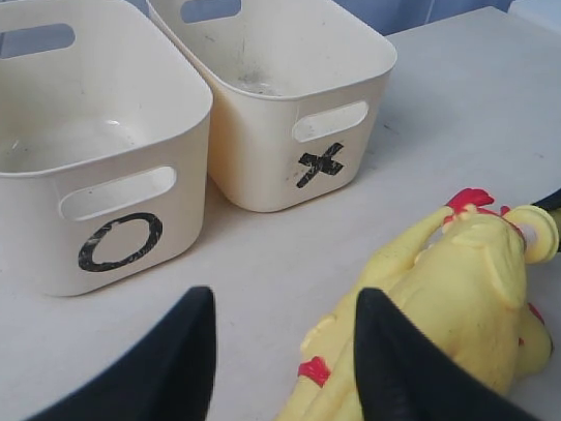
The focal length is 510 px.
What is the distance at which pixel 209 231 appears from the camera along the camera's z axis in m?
0.481

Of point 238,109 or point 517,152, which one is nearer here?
point 238,109

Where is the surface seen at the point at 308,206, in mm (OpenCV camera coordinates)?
(29, -4, 517)

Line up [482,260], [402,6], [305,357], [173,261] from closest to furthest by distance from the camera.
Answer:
[482,260], [305,357], [173,261], [402,6]

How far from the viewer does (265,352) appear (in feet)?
1.307

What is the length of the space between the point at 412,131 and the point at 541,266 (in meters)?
0.221

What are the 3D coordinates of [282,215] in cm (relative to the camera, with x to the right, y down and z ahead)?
(0.2, 0.5, 50.4)

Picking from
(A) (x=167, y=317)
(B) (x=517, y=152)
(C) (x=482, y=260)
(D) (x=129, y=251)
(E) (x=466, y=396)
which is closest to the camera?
(E) (x=466, y=396)

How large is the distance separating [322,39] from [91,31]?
0.244 meters

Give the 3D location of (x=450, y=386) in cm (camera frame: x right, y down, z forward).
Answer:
(2.6, 2.6, 7.8)

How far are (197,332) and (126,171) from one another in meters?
0.262

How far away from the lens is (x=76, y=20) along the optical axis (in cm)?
50.0

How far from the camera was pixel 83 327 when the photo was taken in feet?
1.310

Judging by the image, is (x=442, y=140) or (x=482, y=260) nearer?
(x=482, y=260)

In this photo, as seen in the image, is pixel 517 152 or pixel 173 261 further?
pixel 517 152

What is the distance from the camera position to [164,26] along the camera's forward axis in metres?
0.470

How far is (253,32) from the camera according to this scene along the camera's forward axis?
635mm

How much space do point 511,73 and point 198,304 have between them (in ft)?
2.564

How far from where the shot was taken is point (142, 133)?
21.79 inches

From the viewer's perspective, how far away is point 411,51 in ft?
2.579

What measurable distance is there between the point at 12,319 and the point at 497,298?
1.131ft

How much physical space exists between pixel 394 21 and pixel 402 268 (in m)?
0.752

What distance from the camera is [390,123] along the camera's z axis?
637 mm
